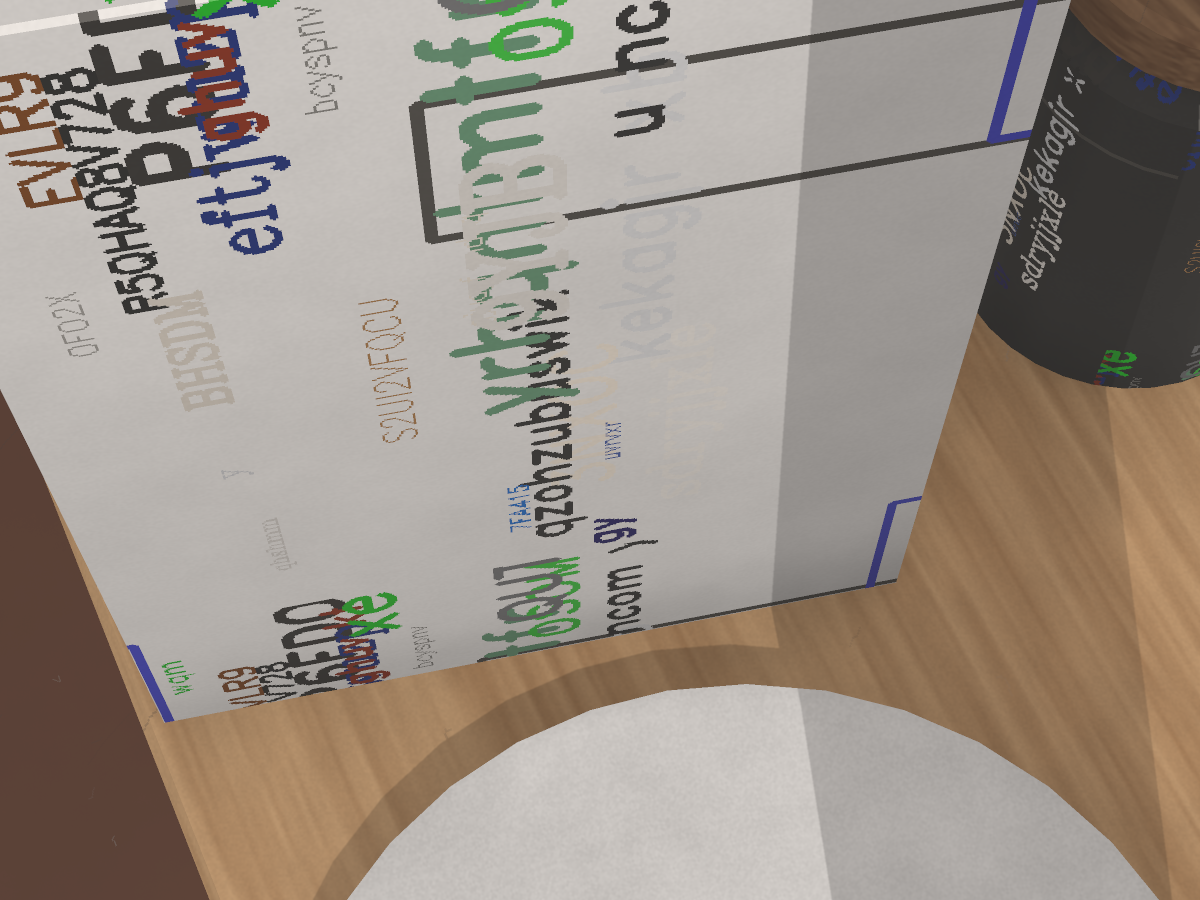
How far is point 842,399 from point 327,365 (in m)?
0.095

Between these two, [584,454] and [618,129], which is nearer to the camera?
[618,129]

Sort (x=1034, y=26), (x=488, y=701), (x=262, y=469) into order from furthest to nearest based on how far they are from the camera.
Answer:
1. (x=488, y=701)
2. (x=262, y=469)
3. (x=1034, y=26)

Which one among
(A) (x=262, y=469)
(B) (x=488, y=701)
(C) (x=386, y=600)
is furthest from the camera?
(B) (x=488, y=701)

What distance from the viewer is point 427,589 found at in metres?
0.434

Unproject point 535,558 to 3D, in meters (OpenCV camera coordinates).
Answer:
(-0.012, 0.020, 0.431)

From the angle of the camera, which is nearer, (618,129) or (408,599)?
(618,129)

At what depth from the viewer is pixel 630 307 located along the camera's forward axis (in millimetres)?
354

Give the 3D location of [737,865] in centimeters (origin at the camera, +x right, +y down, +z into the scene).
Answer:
(2.6, 8.0, 44.7)

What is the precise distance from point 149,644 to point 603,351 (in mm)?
118

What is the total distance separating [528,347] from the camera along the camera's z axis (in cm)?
35.8

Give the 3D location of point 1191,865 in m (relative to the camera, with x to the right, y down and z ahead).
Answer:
(0.115, 0.081, 0.455)

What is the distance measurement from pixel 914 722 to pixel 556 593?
2.86 inches

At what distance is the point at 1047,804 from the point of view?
17.29 inches

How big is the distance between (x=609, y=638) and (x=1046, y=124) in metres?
0.134

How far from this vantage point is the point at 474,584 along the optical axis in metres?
0.436

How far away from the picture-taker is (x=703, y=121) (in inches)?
12.30

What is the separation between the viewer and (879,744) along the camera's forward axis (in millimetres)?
446

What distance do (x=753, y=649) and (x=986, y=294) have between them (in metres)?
0.091

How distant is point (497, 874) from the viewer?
44.0cm

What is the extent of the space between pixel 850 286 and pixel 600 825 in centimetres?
13.3

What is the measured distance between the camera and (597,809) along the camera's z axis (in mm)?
445

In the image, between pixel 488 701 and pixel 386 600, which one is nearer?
pixel 386 600
